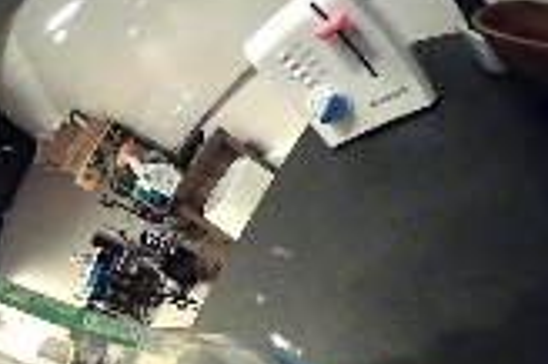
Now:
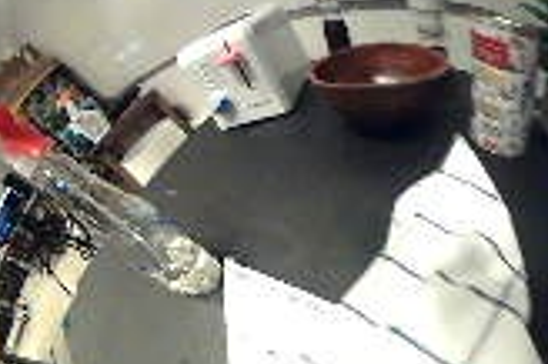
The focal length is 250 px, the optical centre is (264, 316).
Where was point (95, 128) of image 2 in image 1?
[165, 181]
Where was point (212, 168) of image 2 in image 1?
[340, 207]
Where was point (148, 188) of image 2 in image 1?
[244, 241]
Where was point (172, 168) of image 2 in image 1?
[270, 213]
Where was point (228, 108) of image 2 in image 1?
[339, 112]
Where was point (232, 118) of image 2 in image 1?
[346, 128]
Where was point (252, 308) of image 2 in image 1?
out of view
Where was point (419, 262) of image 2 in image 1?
out of view
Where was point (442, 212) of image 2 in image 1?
out of view
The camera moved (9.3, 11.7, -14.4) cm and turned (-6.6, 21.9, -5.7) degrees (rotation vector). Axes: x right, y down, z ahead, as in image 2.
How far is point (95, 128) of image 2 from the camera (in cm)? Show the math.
In image 1: (165, 181)
Lens distortion: too large to triangulate
Depth by eye ≈ 77.7 cm
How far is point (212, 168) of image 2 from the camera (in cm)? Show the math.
In image 1: (340, 207)
Lens distortion: too large to triangulate
Depth by eye ≈ 41.0 cm
